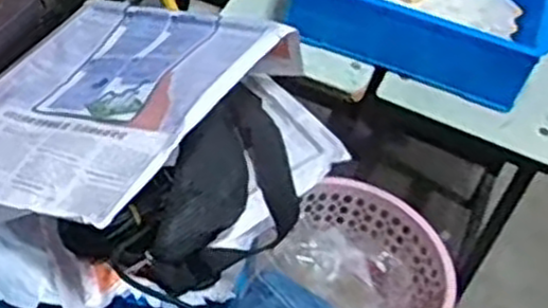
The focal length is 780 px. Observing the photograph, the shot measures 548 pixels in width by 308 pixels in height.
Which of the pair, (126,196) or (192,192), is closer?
(126,196)

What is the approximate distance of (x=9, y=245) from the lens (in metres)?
0.696

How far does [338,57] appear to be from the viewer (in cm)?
112.5

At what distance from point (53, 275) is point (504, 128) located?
0.649 meters

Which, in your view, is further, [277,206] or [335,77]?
[335,77]

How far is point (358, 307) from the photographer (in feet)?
3.726

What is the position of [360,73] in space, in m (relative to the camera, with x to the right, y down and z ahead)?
(0.116, -0.112, 1.101)

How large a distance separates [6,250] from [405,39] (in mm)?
618

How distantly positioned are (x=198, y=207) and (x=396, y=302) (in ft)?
1.746

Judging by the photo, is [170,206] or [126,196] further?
[170,206]

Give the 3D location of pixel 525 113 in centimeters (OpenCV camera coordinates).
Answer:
(32.3, -5.6, 109.6)

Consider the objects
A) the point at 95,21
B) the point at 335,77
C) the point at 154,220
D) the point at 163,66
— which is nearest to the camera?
the point at 154,220

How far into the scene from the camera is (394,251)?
122.0 centimetres

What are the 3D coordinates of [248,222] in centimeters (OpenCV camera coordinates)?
(-2.7, 6.8, 79.3)

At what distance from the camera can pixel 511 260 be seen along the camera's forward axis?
149.2 centimetres

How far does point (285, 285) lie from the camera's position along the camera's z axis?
63.8 cm

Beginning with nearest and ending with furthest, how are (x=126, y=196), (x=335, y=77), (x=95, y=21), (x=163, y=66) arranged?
(x=126, y=196) → (x=163, y=66) → (x=95, y=21) → (x=335, y=77)

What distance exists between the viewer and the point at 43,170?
670 millimetres

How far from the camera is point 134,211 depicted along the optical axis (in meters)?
0.698

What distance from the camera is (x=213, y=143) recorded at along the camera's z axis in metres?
0.784

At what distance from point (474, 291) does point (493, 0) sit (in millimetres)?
519

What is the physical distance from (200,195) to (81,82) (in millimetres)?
187

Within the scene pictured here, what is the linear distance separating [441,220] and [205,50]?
91.7cm
